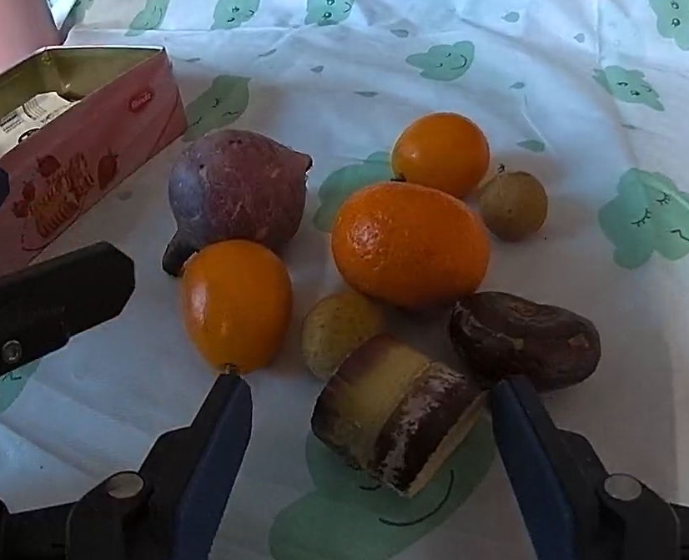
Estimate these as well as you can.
Between the surface at [145, 352] and the surface at [447, 172], which is nearer the lens? The surface at [145, 352].
From the camera's viewpoint, is the surface at [193, 135] closer in than the surface at [274, 16]? Return a boolean. True
Estimate how far from the lens the surface at [433, 142] is. [cm] Around 19.2 cm.
Okay, the surface at [681, 37] versus the surface at [43, 543]: which one's closer to the camera? The surface at [43, 543].
What is the true 3D distance from the surface at [43, 543] to the surface at [447, 172]? [cm] Around 17.7 cm.
Give an estimate of the distance between the surface at [274, 16] and the surface at [193, 135]. [cm] Around 19.5 cm.
